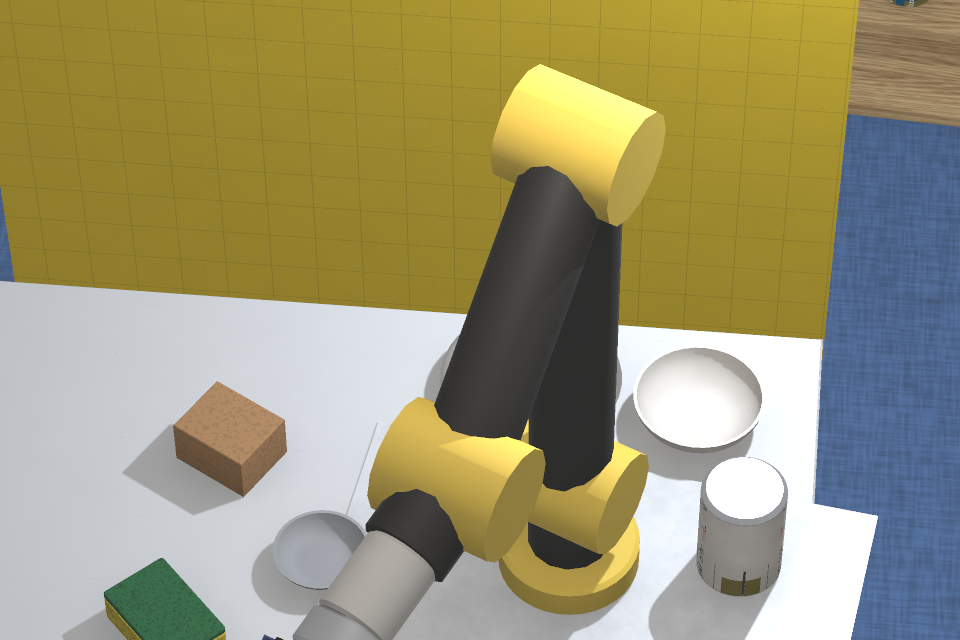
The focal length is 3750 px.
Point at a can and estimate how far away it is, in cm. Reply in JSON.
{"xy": [741, 526], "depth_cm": 316.9}
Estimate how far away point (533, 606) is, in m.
3.24
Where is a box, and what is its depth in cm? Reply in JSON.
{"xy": [230, 438], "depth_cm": 330.9}
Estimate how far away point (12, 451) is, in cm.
336.1
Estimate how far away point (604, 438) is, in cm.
310.9
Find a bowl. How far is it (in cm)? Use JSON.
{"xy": [699, 398], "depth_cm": 339.1}
